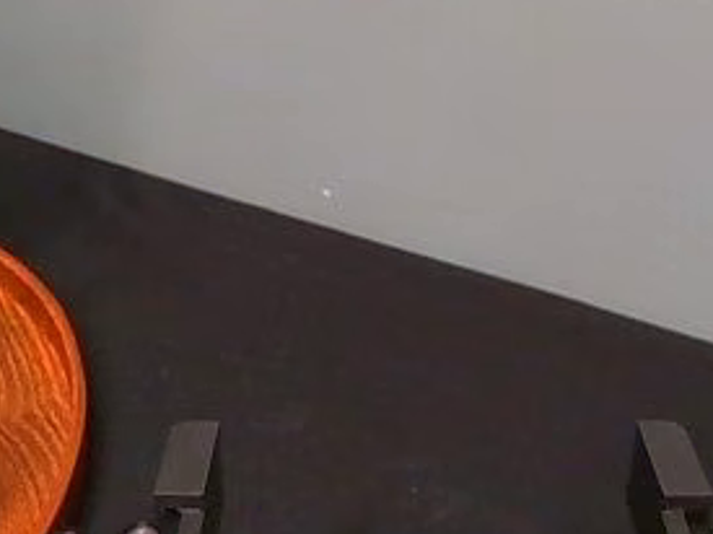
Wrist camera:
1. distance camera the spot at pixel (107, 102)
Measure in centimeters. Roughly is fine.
It's 54 cm away.
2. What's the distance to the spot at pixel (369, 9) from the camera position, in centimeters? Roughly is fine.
About 44 cm from the camera.
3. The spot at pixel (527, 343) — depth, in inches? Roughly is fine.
The spot at pixel (527, 343) sits about 16 in away.
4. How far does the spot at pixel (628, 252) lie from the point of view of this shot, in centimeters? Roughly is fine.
About 43 cm from the camera.
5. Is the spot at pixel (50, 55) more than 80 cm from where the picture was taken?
no
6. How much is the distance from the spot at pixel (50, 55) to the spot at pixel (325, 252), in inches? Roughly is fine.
approx 8 in
